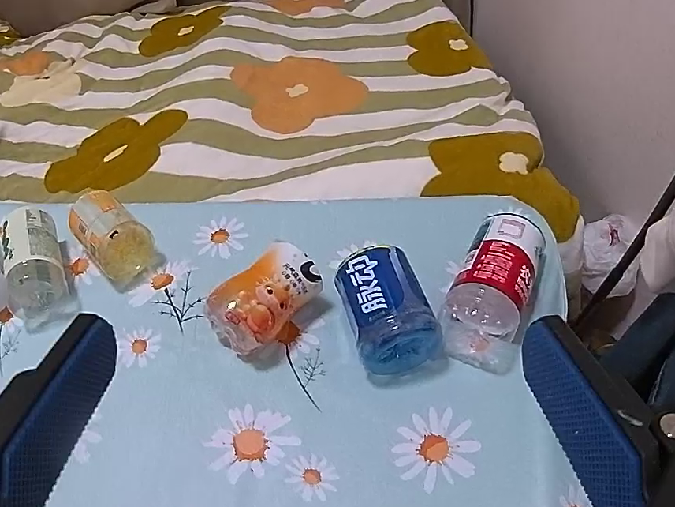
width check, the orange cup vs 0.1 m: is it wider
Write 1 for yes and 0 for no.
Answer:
0
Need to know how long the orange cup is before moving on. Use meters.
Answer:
About 0.096 m
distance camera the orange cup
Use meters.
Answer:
About 0.356 m
